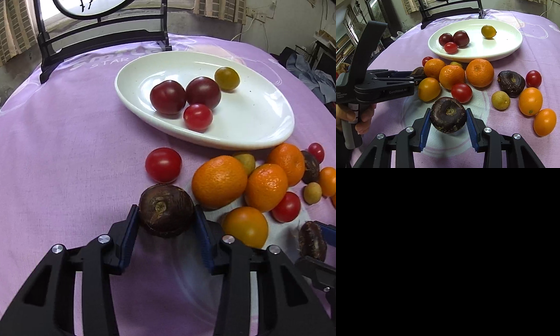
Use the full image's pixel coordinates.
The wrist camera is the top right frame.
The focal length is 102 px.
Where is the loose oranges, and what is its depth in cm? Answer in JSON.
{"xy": [480, 73], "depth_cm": 14.3}
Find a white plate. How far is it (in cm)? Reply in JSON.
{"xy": [506, 45], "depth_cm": 20.9}
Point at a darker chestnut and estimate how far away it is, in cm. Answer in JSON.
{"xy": [448, 114], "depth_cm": 10.9}
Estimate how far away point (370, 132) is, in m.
0.161
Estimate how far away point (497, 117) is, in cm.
12.4
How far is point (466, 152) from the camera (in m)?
0.107
